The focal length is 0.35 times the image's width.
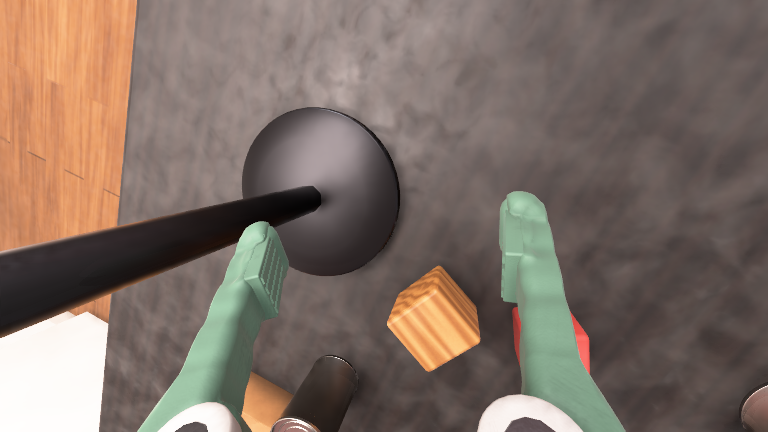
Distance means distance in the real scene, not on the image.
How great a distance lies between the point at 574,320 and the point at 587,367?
3.6 cm

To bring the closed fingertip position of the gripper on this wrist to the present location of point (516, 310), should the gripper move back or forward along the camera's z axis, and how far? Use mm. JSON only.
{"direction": "forward", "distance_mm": 142}

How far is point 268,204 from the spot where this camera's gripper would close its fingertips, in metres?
0.116

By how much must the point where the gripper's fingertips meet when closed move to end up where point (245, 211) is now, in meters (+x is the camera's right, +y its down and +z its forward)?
(-0.092, -0.011, 0.052)

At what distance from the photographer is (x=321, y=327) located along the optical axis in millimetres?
348

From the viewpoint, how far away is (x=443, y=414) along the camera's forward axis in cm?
33.2

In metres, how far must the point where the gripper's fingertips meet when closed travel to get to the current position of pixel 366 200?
0.145

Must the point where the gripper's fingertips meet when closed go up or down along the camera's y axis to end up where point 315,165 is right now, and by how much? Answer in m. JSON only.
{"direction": "up", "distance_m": 0.058}

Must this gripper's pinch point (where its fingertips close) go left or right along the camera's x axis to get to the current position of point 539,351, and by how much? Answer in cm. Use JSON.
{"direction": "right", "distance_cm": 3.3}

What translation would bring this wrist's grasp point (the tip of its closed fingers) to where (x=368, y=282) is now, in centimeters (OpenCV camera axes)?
(-1.8, 6.6, 18.4)

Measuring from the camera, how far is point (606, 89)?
231mm

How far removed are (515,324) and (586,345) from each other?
56mm

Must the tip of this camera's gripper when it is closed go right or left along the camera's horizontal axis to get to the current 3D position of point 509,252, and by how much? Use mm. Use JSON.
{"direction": "right", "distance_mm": 39}

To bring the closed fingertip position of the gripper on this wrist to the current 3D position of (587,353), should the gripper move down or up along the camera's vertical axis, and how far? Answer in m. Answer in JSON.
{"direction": "down", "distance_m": 0.102}

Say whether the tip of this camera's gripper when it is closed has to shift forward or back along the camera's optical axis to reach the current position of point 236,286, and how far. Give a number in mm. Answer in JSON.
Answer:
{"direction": "back", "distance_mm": 34}

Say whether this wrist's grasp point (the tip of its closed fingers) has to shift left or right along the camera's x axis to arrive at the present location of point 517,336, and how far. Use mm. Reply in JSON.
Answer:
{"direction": "right", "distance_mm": 123}

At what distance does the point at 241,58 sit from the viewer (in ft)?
0.988

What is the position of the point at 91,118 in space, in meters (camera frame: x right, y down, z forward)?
(-1.381, -0.460, 1.350)

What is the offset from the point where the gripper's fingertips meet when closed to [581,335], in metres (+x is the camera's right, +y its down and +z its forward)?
(0.158, 0.088, 0.094)
